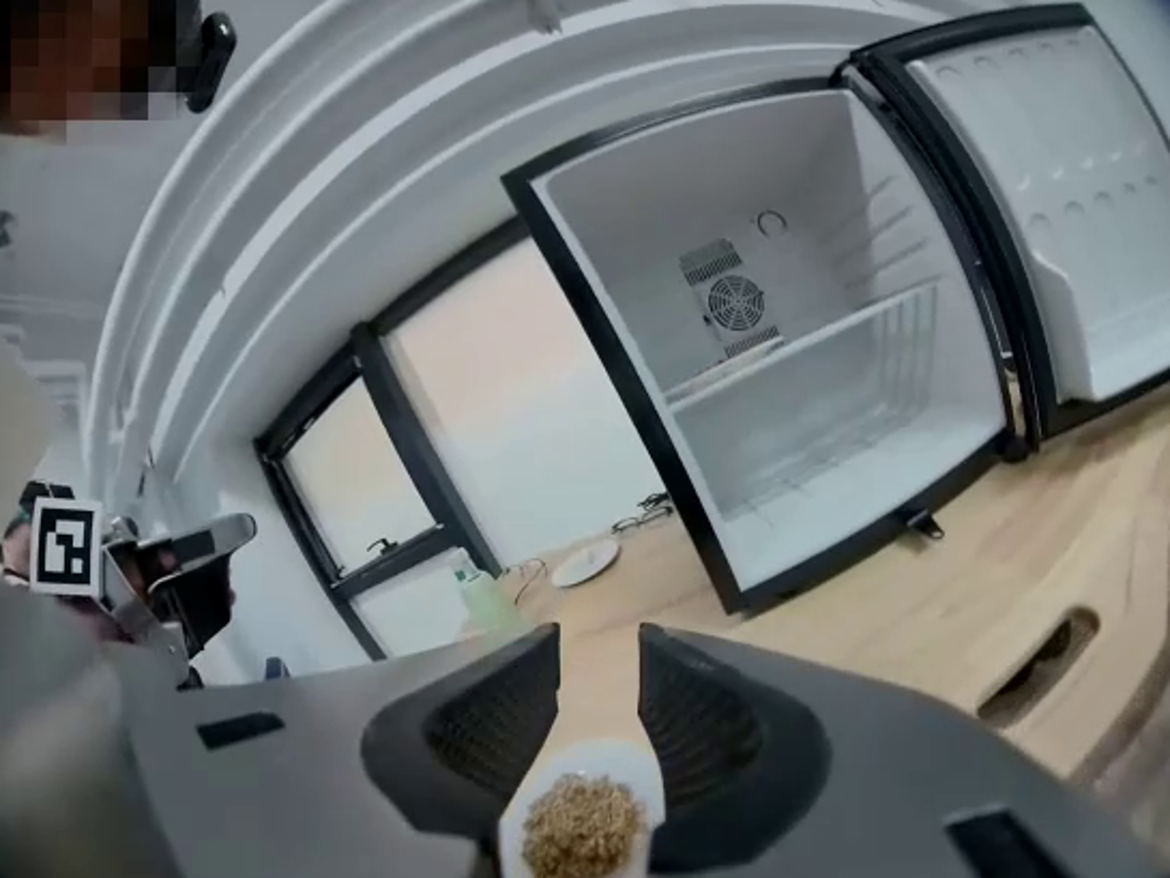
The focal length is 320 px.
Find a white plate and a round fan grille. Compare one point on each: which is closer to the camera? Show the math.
White plate: at (587, 563), depth ≈ 62.1 cm
Round fan grille: at (735, 299), depth ≈ 41.7 cm
Depths: 41.7 < 62.1
Closer: round fan grille
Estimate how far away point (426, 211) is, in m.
0.744
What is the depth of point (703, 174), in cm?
28.6
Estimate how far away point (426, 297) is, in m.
1.052
